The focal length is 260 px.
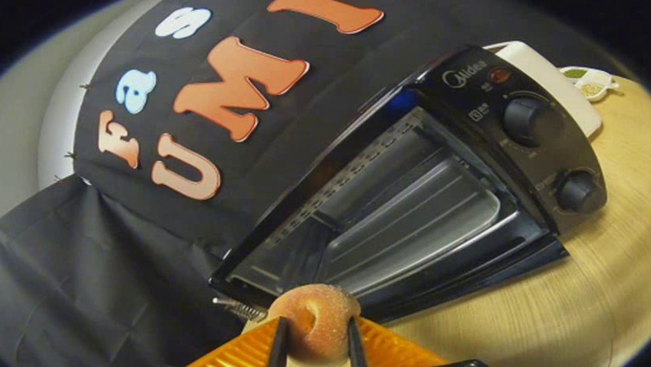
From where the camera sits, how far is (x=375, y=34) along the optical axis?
496mm

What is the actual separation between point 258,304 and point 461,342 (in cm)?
23.2

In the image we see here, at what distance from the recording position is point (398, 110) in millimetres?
131

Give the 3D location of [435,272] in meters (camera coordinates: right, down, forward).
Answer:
(0.095, 0.084, 0.194)

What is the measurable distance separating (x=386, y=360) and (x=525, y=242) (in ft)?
0.467

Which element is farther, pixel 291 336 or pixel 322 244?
pixel 322 244

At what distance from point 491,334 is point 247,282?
10.43 inches

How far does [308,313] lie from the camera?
5.20 inches

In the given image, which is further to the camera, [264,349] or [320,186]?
[320,186]

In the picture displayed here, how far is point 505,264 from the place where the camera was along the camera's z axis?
0.149 meters

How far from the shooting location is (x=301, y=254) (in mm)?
357

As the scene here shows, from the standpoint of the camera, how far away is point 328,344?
11.1cm

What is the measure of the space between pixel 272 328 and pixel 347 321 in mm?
43

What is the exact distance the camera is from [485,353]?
0.118 m

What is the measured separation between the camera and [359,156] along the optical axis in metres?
0.155

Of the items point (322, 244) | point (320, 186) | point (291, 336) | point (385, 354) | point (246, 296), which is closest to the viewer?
point (385, 354)

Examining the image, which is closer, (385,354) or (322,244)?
(385,354)

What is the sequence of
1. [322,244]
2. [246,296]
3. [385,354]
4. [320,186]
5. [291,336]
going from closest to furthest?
1. [385,354]
2. [291,336]
3. [320,186]
4. [246,296]
5. [322,244]

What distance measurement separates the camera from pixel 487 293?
16.5 cm

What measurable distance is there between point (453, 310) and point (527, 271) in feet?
0.263

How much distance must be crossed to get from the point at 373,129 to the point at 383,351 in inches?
5.15

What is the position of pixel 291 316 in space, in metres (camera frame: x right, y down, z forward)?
(-0.020, 0.087, 0.130)

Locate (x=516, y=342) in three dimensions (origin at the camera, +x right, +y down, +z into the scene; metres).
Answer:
(0.138, 0.117, 0.105)
